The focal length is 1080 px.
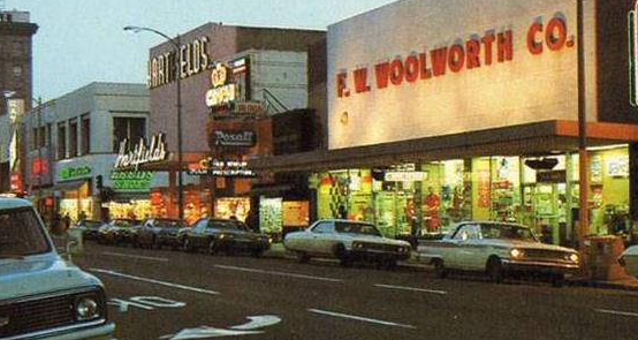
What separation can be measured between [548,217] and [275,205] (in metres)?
19.6

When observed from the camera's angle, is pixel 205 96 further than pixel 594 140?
Yes

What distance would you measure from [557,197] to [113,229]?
2829 cm

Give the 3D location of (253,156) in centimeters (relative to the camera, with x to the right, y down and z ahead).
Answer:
(-308, -66, 5185)

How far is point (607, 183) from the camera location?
99.7ft

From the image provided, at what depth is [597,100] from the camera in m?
30.3

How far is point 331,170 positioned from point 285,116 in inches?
210

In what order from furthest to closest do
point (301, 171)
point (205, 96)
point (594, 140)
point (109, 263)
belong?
point (205, 96), point (301, 171), point (109, 263), point (594, 140)

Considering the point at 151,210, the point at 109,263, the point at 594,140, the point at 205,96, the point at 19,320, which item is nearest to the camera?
the point at 19,320

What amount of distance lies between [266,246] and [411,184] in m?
5.86

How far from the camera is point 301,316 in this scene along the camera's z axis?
1656cm

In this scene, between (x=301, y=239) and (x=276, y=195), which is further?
(x=276, y=195)

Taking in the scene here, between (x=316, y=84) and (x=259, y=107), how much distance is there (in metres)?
3.96

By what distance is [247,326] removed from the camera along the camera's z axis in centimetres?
1532

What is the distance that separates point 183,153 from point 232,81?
5.00 metres

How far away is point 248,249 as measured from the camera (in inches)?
1585

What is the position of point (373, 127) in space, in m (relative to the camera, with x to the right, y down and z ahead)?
(2.15, -1.68, 42.52)

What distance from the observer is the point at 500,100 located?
34.2m

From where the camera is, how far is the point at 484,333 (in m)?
14.1

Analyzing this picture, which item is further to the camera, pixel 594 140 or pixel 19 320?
pixel 594 140

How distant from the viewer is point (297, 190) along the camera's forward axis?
48367 mm

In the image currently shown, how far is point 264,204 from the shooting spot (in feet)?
168

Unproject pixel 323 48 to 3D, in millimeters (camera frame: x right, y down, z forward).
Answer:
(175, -5311, 47438)
